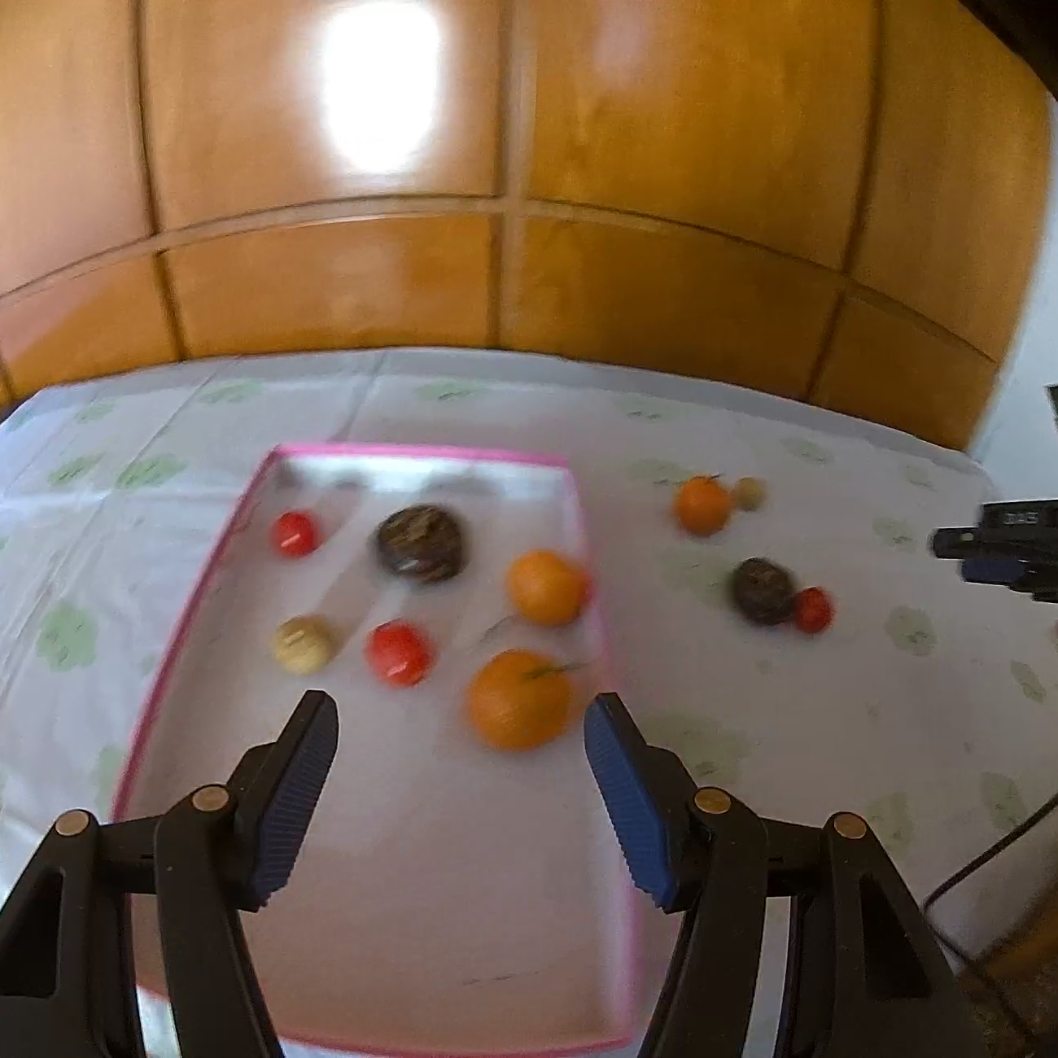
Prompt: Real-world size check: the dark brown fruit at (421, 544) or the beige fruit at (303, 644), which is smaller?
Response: the beige fruit

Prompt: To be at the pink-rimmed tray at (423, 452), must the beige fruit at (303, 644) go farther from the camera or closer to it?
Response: farther

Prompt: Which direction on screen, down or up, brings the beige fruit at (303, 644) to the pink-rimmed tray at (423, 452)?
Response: up

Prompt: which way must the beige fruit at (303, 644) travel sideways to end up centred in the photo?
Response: right

